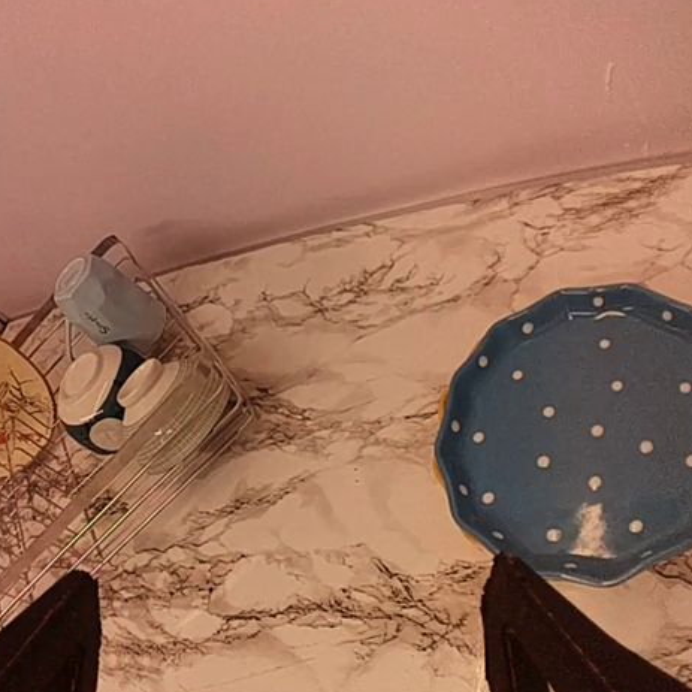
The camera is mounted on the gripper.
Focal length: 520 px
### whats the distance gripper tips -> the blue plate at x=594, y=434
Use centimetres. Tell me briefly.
The blue plate at x=594, y=434 is 25.0 cm away.

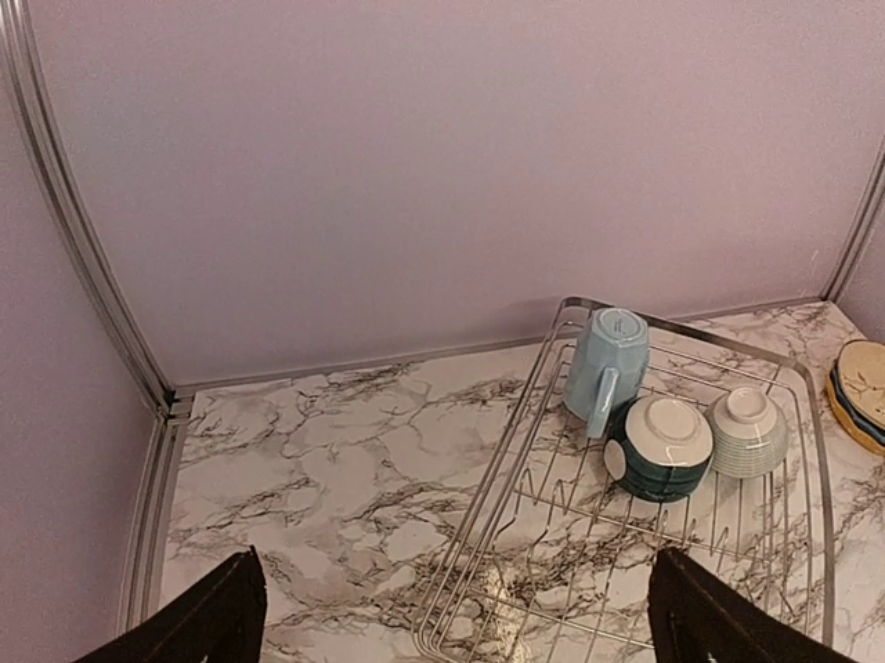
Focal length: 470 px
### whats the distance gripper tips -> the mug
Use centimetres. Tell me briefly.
The mug is 37.0 cm away.

